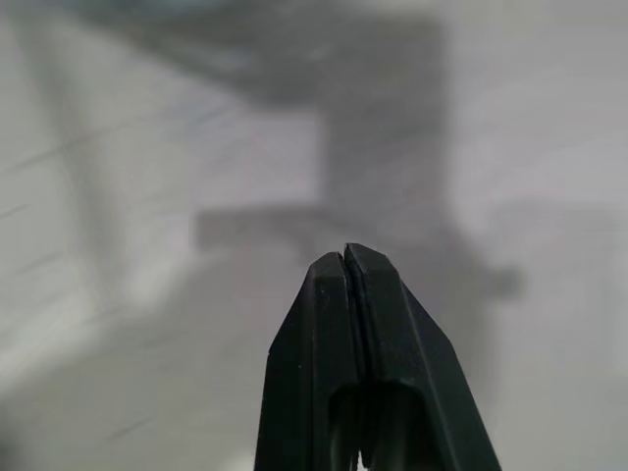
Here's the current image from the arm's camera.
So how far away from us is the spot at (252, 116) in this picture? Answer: 0.141m.
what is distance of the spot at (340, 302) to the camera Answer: 0.072m.
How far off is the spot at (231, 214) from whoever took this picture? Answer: 0.140m.
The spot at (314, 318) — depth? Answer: 0.068m.
